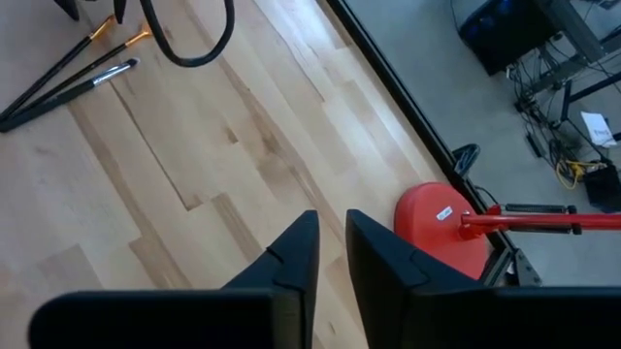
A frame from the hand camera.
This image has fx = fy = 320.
Prompt: Say the depth of the surface at x=242, y=136. (in metres) Answer in a sentence.
Response: The distance between the camera and the surface at x=242, y=136 comes out to 0.4 m.

Prompt: Say the depth of the surface at x=558, y=22. (in metres) Answer in a sentence.
Response: The distance between the camera and the surface at x=558, y=22 comes out to 2.1 m.

Prompt: Say the depth of the surface at x=604, y=222. (in metres) Answer in a sentence.
Response: The distance between the camera and the surface at x=604, y=222 comes out to 0.3 m.

Prompt: Say the depth of the surface at x=445, y=122. (in metres) Answer in a sentence.
Response: The distance between the camera and the surface at x=445, y=122 comes out to 2.0 m.

Prompt: Say the depth of the surface at x=572, y=269. (in metres) Answer in a sentence.
Response: The distance between the camera and the surface at x=572, y=269 comes out to 2.0 m.

